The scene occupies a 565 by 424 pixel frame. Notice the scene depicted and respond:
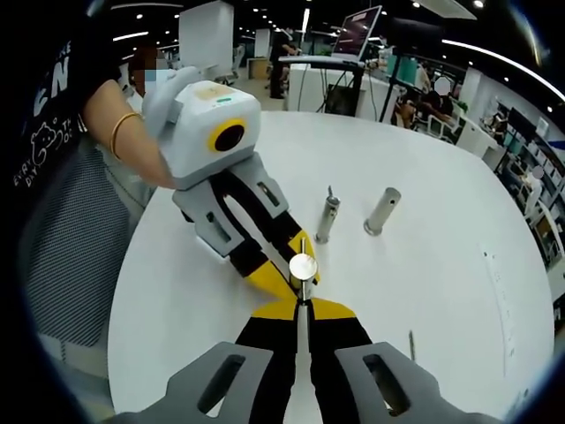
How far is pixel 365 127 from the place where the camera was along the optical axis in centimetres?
45.0

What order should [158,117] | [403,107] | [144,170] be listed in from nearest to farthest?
[158,117] < [144,170] < [403,107]

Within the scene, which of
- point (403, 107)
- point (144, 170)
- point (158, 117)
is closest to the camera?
point (158, 117)

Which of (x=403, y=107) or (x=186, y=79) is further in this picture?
(x=403, y=107)

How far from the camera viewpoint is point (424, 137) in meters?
0.492

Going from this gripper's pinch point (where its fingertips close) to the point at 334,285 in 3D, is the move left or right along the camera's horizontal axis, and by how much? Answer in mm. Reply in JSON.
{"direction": "right", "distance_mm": 36}

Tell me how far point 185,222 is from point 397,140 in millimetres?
523

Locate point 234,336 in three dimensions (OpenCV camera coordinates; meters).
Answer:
(-0.055, 0.111, 0.139)

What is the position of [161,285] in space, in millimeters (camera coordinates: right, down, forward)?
(-149, 78, 158)

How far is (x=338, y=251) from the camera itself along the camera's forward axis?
205 millimetres

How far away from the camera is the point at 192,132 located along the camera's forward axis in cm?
8.2

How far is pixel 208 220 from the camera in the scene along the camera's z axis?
128mm

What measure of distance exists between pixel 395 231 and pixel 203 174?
23.6 cm

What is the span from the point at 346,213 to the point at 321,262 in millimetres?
82

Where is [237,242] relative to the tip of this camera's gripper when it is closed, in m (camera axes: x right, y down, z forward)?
(-0.045, -0.042, 0.005)

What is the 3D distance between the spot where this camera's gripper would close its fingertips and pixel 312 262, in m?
0.030

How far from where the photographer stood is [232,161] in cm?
13.9

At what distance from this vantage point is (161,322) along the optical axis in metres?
0.131

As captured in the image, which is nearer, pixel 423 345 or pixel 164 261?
pixel 423 345

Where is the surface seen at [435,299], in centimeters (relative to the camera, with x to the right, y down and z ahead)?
(17.3, 10.4, 16.3)

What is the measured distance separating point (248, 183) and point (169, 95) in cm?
9.5

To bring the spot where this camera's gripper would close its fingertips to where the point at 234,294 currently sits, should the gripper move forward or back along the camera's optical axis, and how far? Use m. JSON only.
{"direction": "forward", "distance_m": 0.040}

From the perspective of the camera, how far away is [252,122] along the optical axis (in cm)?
10.8

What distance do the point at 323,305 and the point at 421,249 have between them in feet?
0.631

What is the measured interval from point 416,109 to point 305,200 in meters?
2.219

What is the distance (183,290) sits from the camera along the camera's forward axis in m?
0.160

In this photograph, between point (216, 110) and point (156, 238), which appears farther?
point (156, 238)
